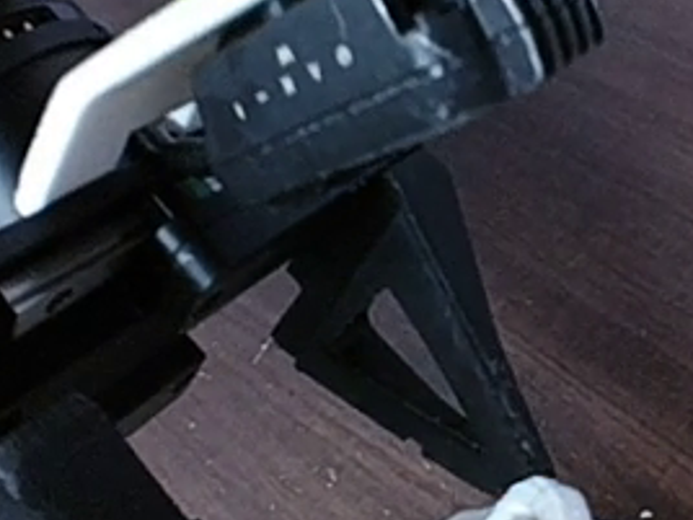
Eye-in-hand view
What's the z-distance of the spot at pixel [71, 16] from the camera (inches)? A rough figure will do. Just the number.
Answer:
7
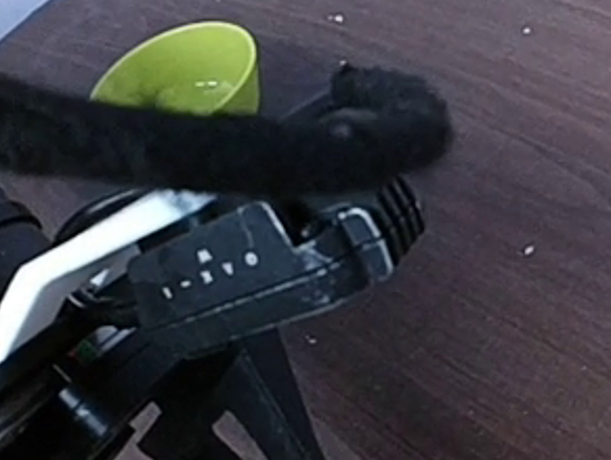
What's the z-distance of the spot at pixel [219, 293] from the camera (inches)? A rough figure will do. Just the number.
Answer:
5
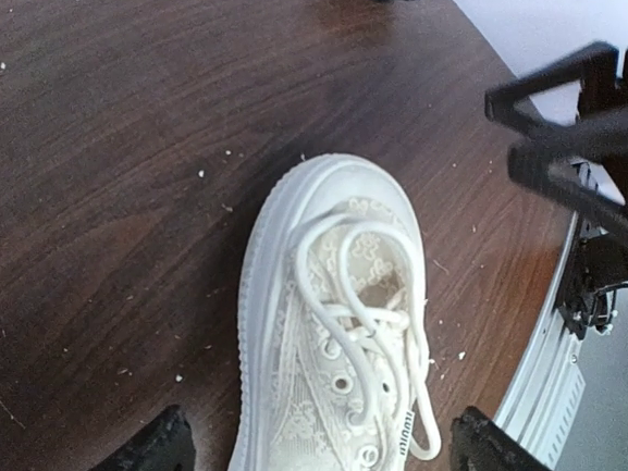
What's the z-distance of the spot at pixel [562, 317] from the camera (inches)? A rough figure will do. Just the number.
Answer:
13
